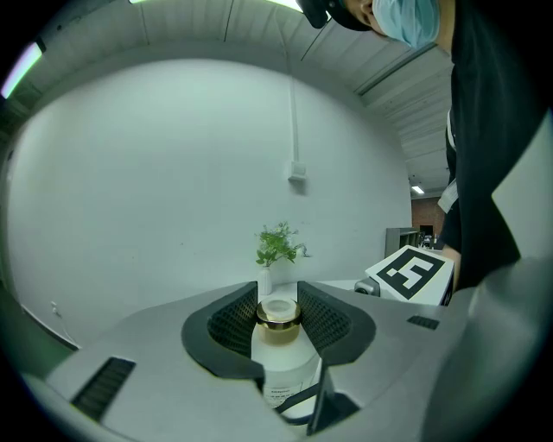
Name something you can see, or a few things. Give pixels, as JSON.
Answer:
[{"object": "bottle", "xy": [281, 354]}]

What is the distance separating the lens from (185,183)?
1.628 ft

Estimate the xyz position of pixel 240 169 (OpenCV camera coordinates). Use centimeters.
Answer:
(-17.4, -24.2, 58.9)

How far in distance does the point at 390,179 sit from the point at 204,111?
177.6 cm

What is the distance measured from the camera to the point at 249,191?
1.975 ft

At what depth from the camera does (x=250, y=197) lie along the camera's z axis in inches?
23.74

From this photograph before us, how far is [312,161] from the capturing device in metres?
0.745

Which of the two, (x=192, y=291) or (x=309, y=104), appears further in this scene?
(x=309, y=104)

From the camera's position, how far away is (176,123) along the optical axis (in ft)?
1.546

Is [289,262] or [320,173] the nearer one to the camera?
[289,262]

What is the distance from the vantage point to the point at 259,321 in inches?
3.48

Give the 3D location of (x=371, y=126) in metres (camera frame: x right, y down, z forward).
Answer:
(1.085, -1.075, 1.105)

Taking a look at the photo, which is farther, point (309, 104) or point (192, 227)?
point (309, 104)

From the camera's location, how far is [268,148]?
2.112 ft

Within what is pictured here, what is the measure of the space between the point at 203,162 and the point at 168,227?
1.080 ft

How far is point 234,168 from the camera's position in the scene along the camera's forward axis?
57.9 cm

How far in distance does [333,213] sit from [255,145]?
61.5cm

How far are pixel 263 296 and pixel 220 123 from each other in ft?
2.866
